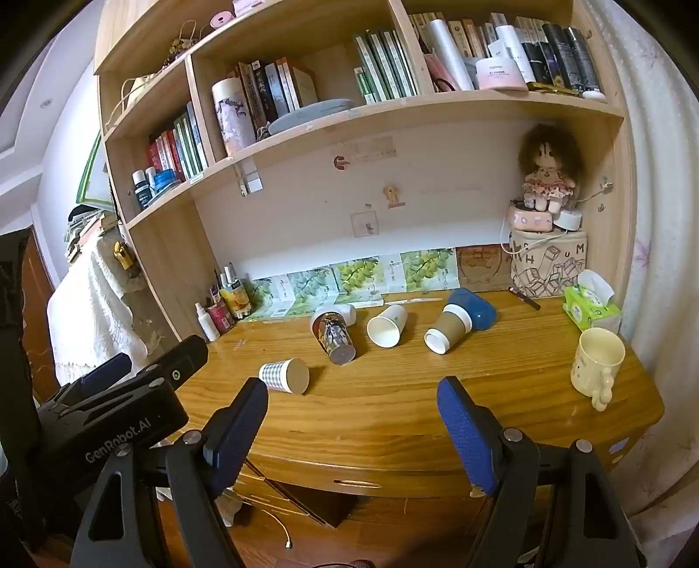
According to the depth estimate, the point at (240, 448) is 80 mm from the camera.
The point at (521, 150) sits 488 mm from the camera.
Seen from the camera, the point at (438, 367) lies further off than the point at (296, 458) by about 101 mm.
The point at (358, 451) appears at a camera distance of 363 mm.
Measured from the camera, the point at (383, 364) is 517 mm away.
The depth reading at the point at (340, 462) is 351 mm.
